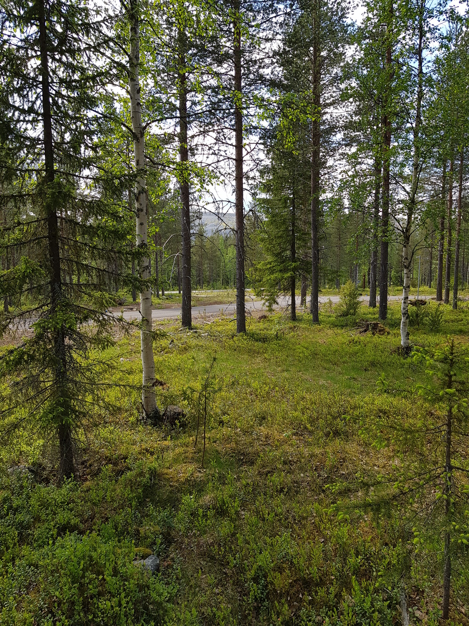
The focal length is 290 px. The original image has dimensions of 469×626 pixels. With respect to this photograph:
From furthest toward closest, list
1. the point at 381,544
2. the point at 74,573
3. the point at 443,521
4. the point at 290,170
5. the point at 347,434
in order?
the point at 290,170
the point at 347,434
the point at 381,544
the point at 74,573
the point at 443,521

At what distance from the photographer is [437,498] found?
8.10 ft

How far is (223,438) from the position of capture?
5.97m

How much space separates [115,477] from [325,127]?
1742cm

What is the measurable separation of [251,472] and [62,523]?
9.22 feet

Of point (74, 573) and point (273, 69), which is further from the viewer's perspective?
point (273, 69)

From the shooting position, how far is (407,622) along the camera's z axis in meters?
2.75

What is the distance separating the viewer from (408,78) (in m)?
9.13

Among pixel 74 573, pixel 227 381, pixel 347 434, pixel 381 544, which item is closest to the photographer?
pixel 74 573

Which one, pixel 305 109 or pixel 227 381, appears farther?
pixel 227 381

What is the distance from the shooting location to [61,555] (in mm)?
3072

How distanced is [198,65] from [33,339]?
6414mm

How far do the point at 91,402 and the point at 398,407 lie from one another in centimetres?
662

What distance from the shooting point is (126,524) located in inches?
154

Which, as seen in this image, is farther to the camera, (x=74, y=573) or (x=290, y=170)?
(x=290, y=170)

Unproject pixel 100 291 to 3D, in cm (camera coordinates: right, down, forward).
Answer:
(-200, -31, 432)

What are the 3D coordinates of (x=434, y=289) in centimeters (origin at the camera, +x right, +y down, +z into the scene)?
(3030, -352, 4397)

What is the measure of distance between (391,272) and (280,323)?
4560 centimetres

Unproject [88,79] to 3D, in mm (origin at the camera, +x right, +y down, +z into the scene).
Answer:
(-2089, -3333, 4145)

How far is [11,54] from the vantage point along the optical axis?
12.1 feet

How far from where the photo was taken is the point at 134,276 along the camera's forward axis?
4.56 metres

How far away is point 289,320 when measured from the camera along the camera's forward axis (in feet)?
55.5

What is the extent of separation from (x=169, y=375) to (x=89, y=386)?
4.45m
